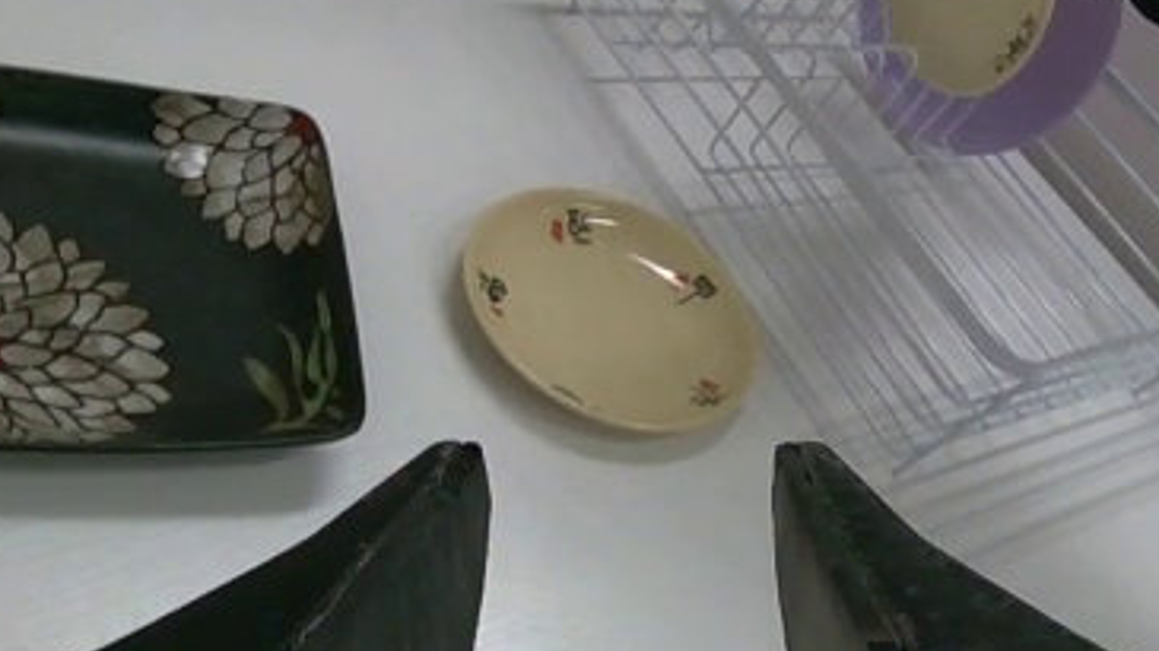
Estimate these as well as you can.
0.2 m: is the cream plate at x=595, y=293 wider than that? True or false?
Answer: False.
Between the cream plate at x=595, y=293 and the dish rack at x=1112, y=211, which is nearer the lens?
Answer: cream plate
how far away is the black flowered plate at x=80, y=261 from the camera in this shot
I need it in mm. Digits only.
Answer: 483
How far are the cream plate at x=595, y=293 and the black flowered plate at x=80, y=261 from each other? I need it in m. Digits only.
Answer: 0.232
